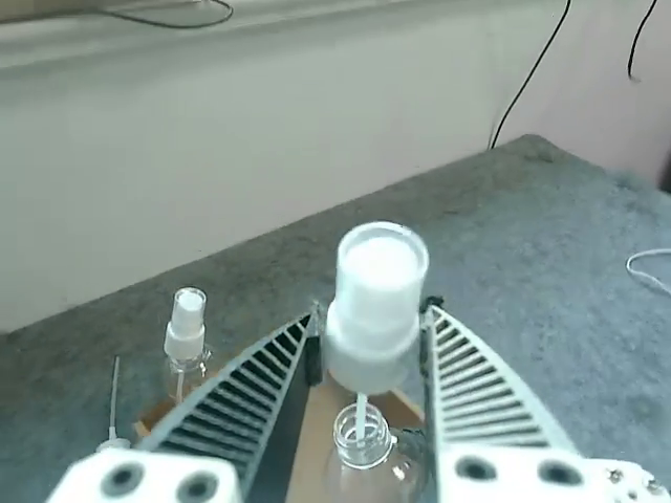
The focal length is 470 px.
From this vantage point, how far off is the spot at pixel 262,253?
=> approx. 21 in
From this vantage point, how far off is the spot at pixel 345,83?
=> approx. 20 in
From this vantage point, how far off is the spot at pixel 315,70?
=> approx. 19 in
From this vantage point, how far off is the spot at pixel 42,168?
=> approx. 16 in
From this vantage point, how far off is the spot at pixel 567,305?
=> approx. 18 in
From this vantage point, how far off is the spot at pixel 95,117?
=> approx. 16 in
